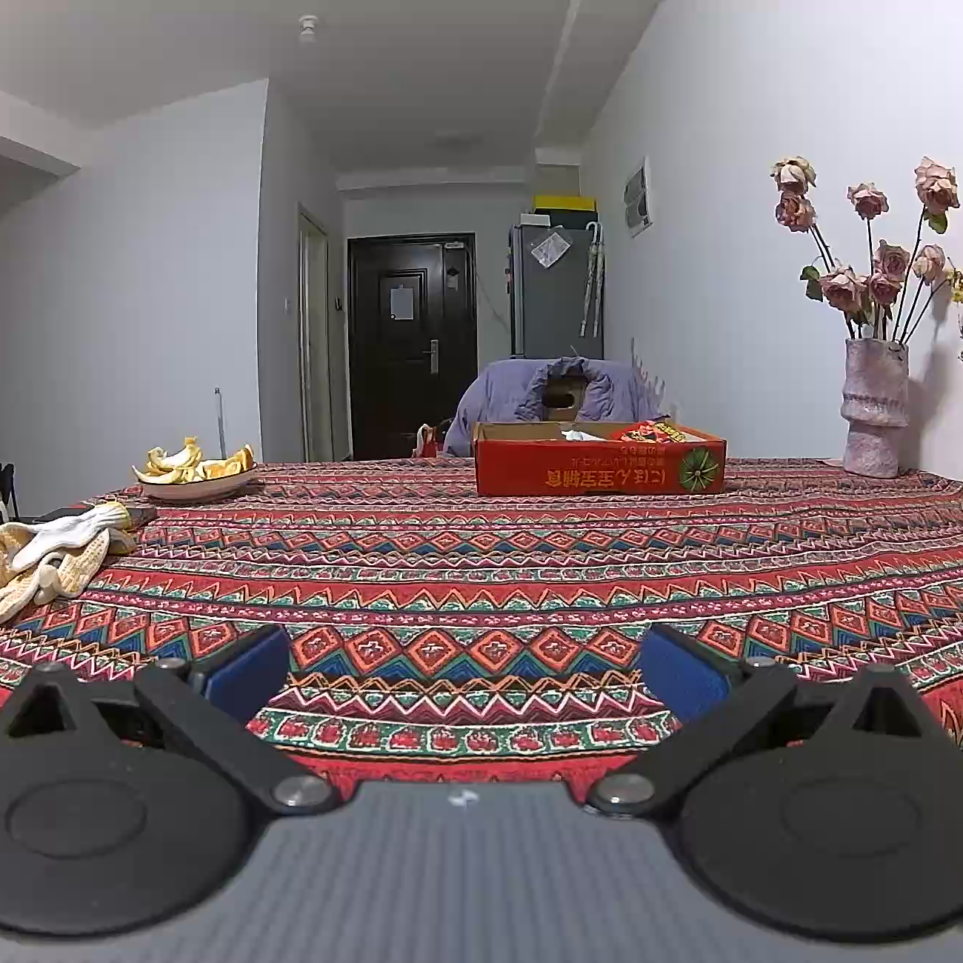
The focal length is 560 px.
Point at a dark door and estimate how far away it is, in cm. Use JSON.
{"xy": [412, 341], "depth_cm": 495.7}
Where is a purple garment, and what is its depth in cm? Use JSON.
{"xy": [496, 396], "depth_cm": 155.5}
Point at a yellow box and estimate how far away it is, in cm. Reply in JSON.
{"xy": [563, 201], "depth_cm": 318.9}
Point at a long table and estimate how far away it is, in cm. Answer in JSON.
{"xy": [545, 584], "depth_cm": 41.0}
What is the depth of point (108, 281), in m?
2.660
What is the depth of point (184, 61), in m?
2.023
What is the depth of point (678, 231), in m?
1.921
